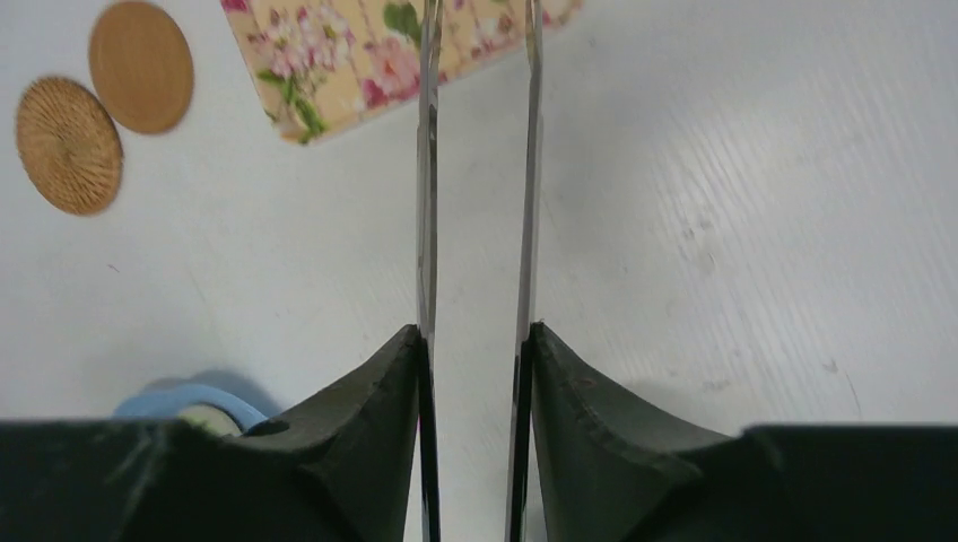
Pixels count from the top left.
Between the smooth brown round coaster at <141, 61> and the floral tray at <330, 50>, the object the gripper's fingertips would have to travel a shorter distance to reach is the floral tray.
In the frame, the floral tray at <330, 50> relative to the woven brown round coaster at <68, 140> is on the right.
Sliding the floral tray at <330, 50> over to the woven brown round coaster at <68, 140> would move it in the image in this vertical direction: down.
